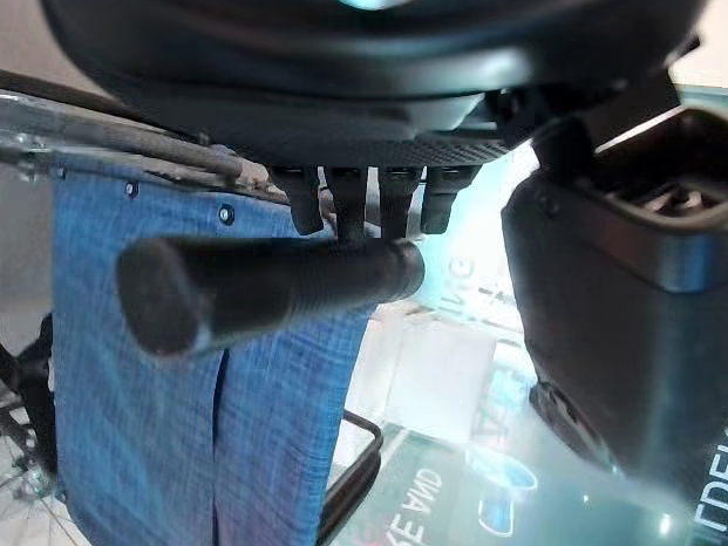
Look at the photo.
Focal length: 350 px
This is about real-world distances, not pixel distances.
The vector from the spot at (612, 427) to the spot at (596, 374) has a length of 1.0 centimeters.
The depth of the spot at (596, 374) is 6.1 centimeters.
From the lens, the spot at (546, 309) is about 6.6 centimeters away.
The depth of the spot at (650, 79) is 4.8 centimeters.
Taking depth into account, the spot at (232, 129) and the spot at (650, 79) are 6.6 centimeters apart.
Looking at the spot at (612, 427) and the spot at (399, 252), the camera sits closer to the spot at (612, 427).
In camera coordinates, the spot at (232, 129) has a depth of 6.7 centimeters.
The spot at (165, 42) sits 4.8 centimeters from the camera.
